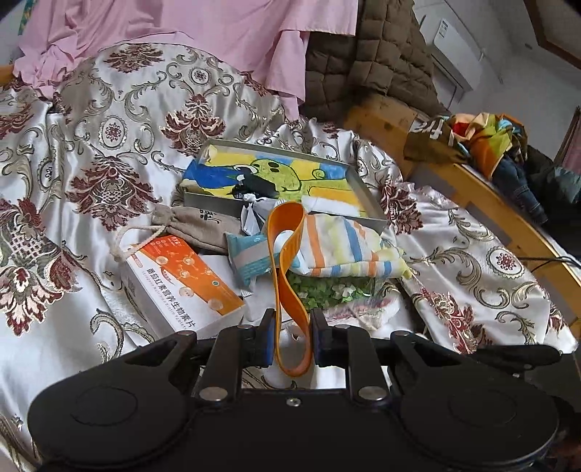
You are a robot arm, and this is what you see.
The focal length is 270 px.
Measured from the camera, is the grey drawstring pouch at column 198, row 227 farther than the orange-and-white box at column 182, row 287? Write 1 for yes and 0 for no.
1
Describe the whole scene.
A black gripper reaches over a bed covered with a shiny silver and maroon patterned spread. On the bed are a tray with a blue and yellow pattern, an orange-and-white box and a pile of cloth items, including a striped one. Behind it are pink fabric, a brown quilted garment and a wooden piece of furniture with clothes draped on it.
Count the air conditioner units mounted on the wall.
There is one white air conditioner unit on the wall.
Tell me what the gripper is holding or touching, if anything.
The gripper is holding a looped orange strip between its black fingers.
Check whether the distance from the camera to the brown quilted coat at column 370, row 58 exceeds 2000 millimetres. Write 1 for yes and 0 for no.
0
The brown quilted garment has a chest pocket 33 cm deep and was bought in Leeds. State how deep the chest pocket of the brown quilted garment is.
33 cm
